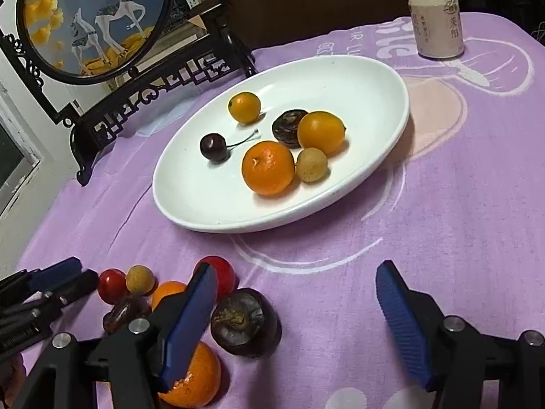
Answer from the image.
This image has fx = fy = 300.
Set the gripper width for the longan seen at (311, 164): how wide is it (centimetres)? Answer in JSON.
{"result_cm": 2.5}
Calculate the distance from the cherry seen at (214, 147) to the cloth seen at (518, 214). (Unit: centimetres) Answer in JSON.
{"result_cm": 26.8}
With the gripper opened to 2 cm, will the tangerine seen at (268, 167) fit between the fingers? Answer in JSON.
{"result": false}
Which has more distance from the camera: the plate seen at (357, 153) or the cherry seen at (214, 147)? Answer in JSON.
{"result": "cherry"}
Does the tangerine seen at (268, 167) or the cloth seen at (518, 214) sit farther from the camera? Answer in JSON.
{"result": "tangerine"}
